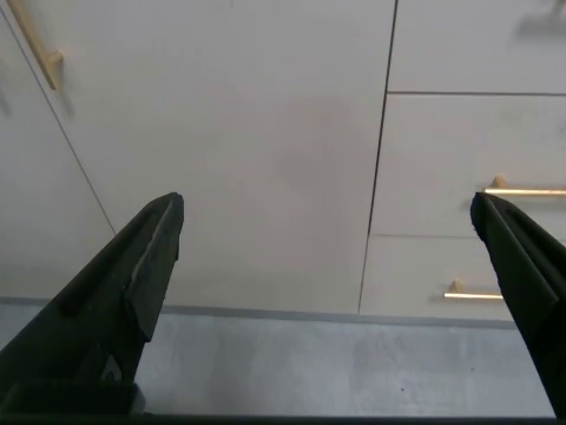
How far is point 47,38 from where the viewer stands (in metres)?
0.380

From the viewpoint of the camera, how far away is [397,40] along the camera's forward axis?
1.119 ft

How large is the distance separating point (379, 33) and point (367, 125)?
92mm

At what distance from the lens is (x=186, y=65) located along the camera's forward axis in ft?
1.244

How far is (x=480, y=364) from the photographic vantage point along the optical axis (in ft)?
2.072

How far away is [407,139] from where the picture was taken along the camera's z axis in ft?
1.325

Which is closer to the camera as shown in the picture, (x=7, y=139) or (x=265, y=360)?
(x=7, y=139)

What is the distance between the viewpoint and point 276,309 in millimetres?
636

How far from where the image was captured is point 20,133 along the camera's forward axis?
1.497 feet

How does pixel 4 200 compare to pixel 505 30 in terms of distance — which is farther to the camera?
pixel 4 200

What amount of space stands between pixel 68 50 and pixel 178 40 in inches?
4.46

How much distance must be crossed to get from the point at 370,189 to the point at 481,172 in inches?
4.92

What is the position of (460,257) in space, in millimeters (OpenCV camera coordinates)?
(243, 62, 512)

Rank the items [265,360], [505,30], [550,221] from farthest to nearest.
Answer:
[265,360], [550,221], [505,30]

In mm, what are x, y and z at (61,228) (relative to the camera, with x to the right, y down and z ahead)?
(-313, 23, 559)

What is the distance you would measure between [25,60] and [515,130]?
0.507m

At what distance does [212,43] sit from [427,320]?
1.871 feet

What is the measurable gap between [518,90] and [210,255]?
430mm

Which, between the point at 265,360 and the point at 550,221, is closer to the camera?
the point at 550,221

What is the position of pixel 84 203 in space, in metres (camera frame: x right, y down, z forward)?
(-0.262, -0.012, 0.520)

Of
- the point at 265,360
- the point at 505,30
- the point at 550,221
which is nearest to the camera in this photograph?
the point at 505,30

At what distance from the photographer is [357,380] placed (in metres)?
0.636

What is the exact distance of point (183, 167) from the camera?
462 mm
